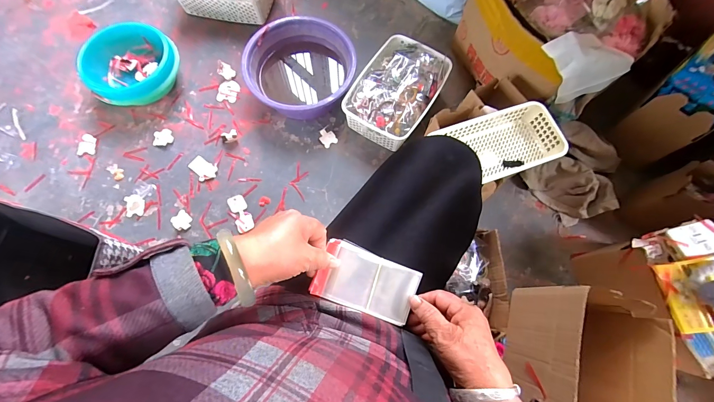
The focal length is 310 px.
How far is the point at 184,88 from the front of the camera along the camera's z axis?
91.0 cm

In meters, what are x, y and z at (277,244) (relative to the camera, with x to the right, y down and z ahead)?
(-0.075, 0.041, 0.295)

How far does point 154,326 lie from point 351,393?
0.168m

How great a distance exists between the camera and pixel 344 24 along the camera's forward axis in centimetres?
100.3

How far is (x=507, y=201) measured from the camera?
2.751 feet

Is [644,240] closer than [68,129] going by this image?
Yes

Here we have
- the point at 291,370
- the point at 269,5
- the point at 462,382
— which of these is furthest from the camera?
the point at 269,5

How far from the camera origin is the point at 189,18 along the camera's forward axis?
0.984 m

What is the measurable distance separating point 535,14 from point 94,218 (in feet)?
4.078

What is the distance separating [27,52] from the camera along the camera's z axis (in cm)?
94.3

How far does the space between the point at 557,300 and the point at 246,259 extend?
0.424 metres

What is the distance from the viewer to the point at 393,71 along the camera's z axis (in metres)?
0.829

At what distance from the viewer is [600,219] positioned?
0.840 metres

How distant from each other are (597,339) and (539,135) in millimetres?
402

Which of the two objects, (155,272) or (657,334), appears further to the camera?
(657,334)

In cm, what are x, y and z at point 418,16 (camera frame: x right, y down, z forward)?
(19.7, -59.5, 101.6)

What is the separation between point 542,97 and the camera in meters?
0.744

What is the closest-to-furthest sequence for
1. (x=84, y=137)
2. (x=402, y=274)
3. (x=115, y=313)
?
(x=115, y=313) < (x=402, y=274) < (x=84, y=137)

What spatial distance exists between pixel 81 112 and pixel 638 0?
1.457 m

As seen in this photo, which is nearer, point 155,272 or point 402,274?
point 155,272

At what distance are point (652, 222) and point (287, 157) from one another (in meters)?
0.883

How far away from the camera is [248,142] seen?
0.867 meters

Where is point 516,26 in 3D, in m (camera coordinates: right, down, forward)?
(0.356, -0.389, 0.703)
